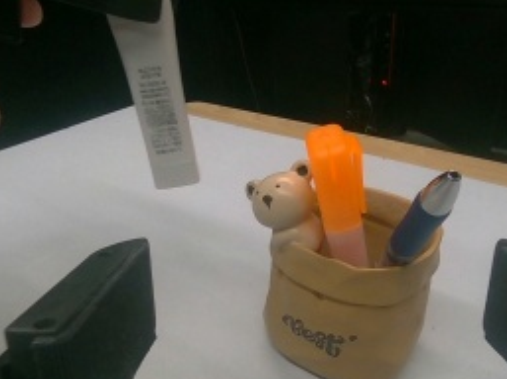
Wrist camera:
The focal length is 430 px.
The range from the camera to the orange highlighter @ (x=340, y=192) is 16.6 centimeters.
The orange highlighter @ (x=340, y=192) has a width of 1.8 centimeters.
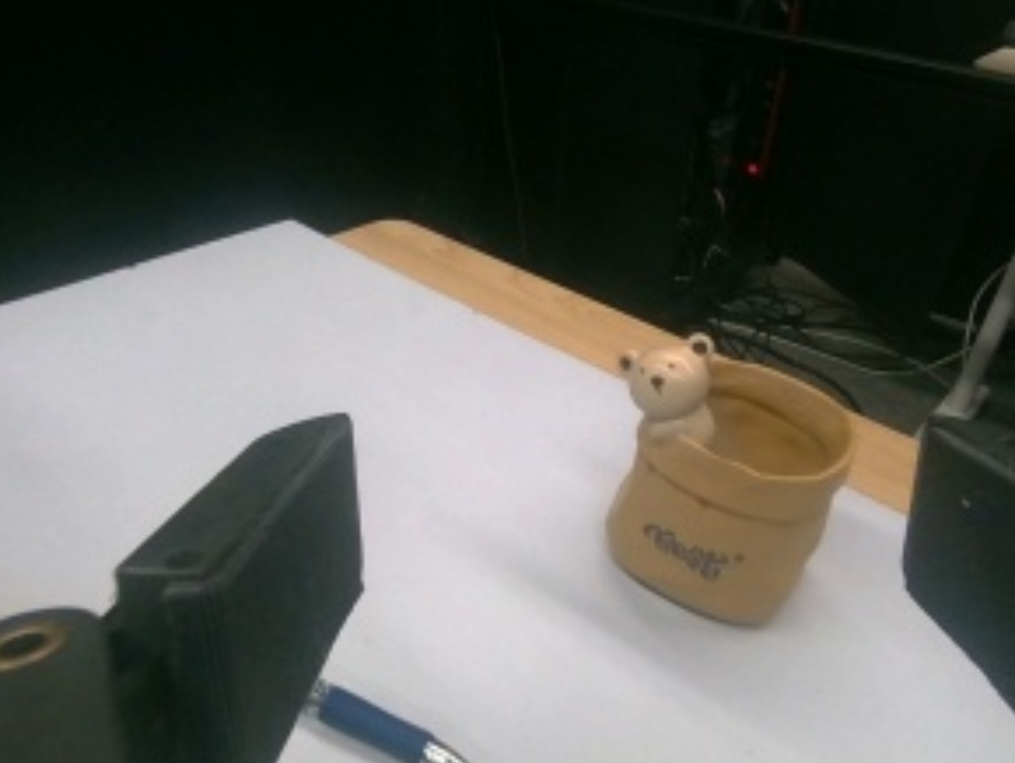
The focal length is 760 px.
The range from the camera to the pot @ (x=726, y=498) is 26.0 centimeters.
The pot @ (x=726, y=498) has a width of 7.4 centimeters.
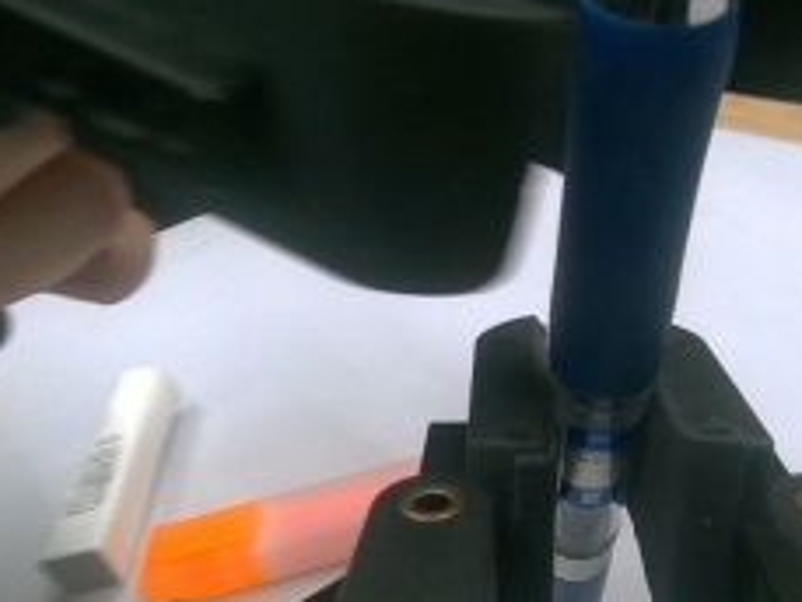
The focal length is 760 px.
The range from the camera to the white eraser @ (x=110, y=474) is 25.1 centimeters.
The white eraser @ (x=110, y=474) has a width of 2.3 centimeters.
